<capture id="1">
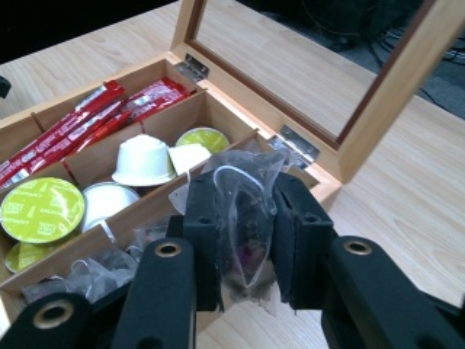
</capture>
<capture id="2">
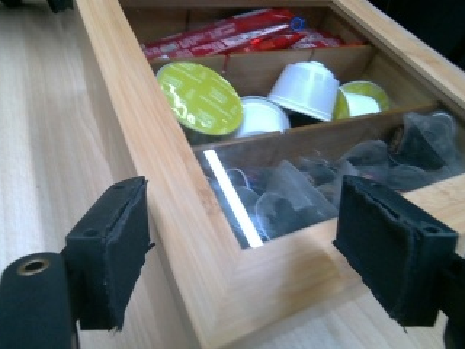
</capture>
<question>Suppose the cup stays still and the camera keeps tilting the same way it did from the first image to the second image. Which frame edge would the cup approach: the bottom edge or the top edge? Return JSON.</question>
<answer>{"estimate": "the top edge"}</answer>
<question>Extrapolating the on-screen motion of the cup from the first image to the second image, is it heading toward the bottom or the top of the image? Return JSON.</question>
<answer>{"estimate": "the top"}</answer>
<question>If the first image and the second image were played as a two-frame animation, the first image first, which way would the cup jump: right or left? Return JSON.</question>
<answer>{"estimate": "right"}</answer>
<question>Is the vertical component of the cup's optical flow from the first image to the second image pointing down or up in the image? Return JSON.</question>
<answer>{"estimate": "up"}</answer>
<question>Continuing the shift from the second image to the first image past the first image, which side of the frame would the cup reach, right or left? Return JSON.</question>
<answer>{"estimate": "left"}</answer>
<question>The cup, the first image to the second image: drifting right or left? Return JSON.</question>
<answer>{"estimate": "right"}</answer>
